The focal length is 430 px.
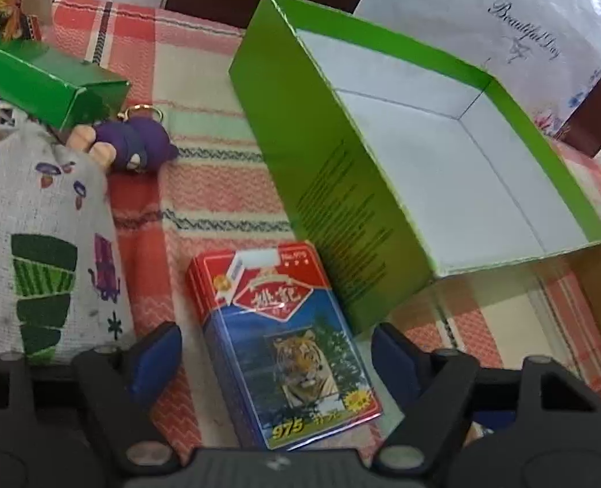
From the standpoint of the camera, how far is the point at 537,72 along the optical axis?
49.3 centimetres

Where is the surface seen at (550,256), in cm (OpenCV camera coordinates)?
(14.4, 0.8, 21.6)

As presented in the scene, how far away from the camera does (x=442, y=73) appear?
344 mm

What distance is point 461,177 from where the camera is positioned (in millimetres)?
348

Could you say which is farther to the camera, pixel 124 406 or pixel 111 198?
pixel 111 198

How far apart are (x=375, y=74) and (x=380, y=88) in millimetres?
17

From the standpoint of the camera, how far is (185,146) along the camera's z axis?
224mm

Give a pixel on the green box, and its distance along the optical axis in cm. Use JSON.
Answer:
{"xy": [346, 182], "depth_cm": 18.6}

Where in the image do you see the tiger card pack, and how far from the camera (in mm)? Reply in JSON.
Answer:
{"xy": [286, 344], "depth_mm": 156}

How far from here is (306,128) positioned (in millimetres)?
211

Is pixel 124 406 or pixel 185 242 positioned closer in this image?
pixel 124 406

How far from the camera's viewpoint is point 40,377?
79 millimetres

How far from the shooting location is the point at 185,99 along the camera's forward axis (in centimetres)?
24.9

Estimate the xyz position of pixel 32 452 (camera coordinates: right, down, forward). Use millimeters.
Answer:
(-42, 34, 53)

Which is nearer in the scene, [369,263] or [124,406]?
[124,406]

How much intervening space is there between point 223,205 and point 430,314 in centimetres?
11.9

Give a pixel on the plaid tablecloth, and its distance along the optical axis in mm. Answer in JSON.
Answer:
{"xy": [206, 182], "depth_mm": 215}

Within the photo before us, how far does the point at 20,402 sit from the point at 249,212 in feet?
0.522

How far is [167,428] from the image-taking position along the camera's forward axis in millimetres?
139

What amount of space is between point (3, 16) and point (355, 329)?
22.3 cm
